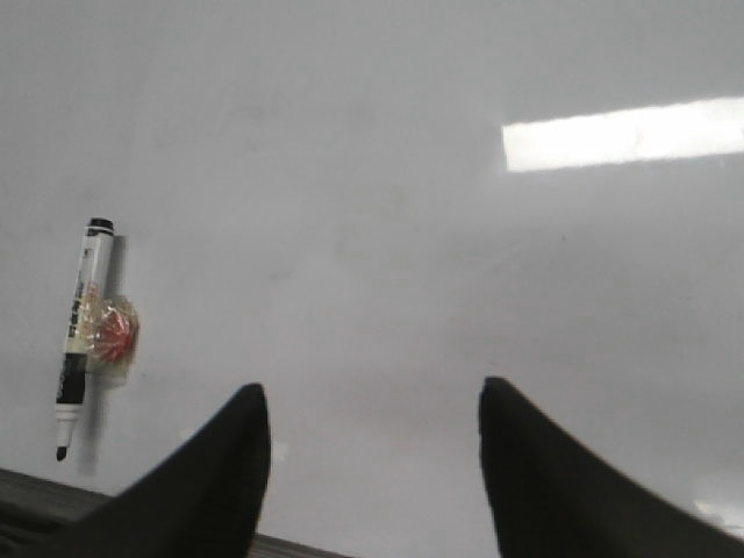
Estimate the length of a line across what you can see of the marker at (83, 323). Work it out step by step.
Actual size ≈ 14.3 cm
Edge pixels: (60, 461), (101, 219)
Size in pixels = √((101 − 60)² + (461 − 219)²) = 245 px
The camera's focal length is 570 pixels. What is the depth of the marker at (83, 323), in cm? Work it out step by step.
Depth = focal length × actual size / size in pixels = 570 × 14.3 / 245 = 33.3 cm
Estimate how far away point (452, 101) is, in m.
0.292
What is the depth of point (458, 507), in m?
0.256
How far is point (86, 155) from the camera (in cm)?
38.9
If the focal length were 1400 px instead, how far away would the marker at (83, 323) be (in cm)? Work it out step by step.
Depth = focal length × actual size / size in pixels = 1400 × 14.3 / 245 = 81.7 cm
